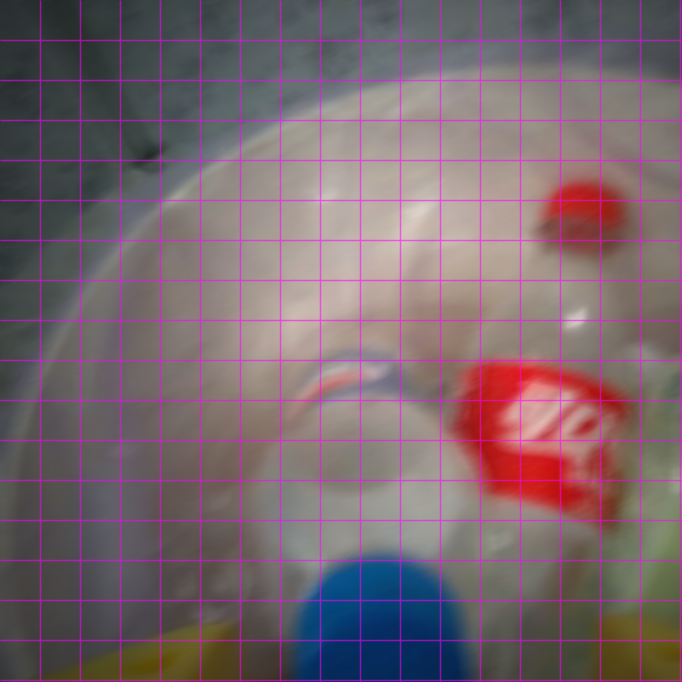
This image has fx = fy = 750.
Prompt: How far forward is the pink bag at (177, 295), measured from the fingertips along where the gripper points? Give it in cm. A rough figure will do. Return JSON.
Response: {"value_cm": 17}

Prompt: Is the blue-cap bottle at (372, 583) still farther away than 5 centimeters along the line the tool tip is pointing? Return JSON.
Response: {"value": false}

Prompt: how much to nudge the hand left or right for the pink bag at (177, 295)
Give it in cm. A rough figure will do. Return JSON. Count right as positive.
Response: {"right_cm": -8}

